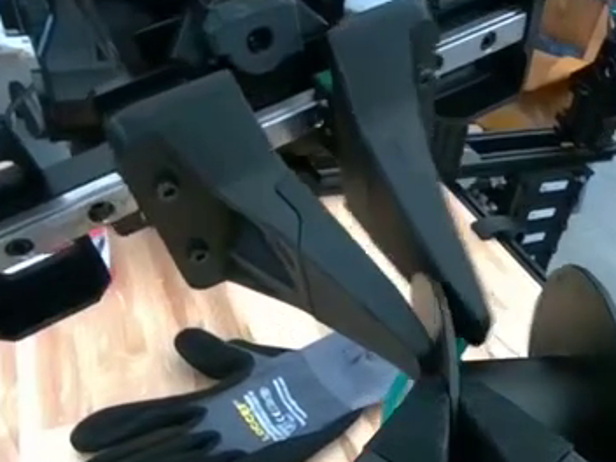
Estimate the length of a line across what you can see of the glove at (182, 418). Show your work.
Actual size ≈ 17.3 cm
Opposite edges: (86, 416), (352, 422)
Apparent size = sqrt((352 - 86)^2 + (422 - 416)^2) = 266 px
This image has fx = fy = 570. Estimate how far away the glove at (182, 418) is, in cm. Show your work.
Distance = focal length * actual size / apparent size = 570 * 17.3 / 266 = 37.1 cm
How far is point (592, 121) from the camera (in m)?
0.739
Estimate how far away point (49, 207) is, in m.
0.138
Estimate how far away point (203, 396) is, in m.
0.383
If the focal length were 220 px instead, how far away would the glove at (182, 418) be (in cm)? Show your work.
Distance = focal length * actual size / apparent size = 220 * 17.3 / 266 = 14.3 cm
